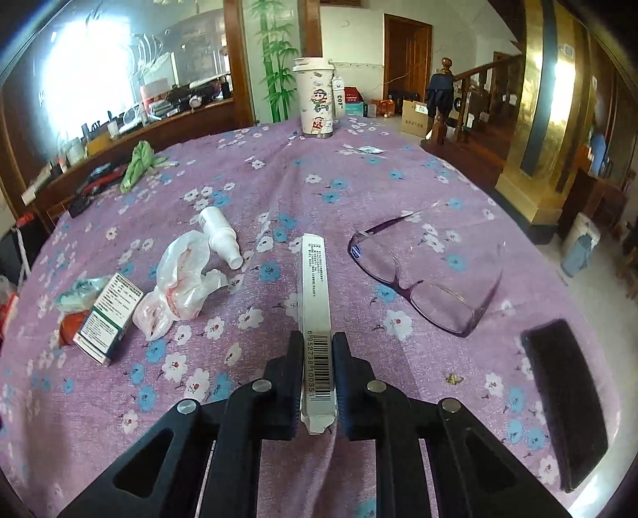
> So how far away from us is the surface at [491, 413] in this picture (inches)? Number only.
4.7
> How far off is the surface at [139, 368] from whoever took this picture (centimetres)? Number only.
15.5
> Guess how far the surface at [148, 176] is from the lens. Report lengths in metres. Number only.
0.431
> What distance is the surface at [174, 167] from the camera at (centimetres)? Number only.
43.7
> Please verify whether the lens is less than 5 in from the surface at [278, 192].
no
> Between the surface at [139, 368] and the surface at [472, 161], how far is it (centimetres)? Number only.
266.8
